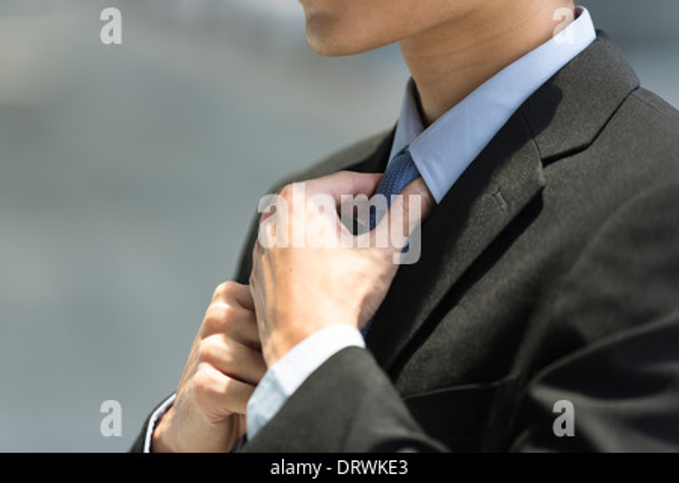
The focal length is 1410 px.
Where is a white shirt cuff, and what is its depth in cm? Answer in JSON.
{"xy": [296, 372], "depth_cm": 100.7}
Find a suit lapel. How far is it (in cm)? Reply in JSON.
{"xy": [500, 187], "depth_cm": 106.8}
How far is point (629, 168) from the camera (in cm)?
102.2
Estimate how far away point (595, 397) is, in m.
0.948
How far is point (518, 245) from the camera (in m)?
1.036
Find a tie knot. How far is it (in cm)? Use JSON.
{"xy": [397, 174], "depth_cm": 115.4}
